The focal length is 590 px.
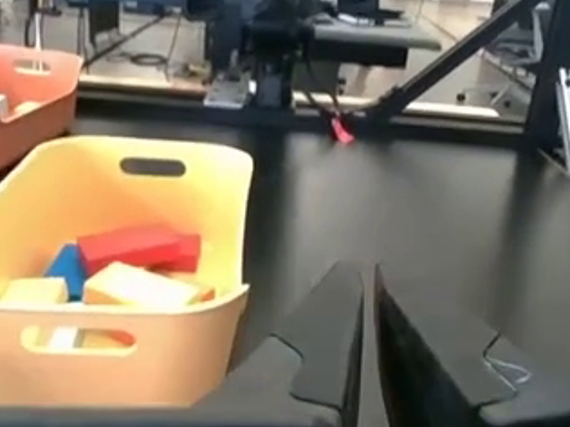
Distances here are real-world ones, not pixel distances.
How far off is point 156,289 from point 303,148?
362 mm

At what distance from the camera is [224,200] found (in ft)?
1.46

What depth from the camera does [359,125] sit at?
742 mm

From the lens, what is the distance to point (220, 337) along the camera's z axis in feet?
0.87

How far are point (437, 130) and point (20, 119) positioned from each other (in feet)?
1.58

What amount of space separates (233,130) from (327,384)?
2.141ft

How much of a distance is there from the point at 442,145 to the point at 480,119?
0.09 meters

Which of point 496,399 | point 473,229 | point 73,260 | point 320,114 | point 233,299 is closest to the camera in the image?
point 496,399

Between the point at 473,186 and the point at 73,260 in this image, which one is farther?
the point at 473,186

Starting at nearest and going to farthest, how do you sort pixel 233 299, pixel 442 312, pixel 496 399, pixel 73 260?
pixel 496 399
pixel 442 312
pixel 233 299
pixel 73 260

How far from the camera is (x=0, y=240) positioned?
0.34 m

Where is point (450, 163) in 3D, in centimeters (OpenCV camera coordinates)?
(19.2, -5.9, 66.6)

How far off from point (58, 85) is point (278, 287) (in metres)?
0.41

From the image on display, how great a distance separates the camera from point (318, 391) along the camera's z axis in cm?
6.1

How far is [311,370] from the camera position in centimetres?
6.6

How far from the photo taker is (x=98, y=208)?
41.4 centimetres

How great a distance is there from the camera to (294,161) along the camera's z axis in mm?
630

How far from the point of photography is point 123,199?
16.64 inches

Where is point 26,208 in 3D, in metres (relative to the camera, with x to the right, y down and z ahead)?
(-0.159, -0.004, 0.367)

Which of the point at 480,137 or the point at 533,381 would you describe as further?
the point at 480,137

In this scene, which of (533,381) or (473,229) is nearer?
(533,381)

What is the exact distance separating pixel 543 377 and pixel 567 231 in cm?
51.9

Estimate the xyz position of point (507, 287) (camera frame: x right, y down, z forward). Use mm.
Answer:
(167, 55, 432)
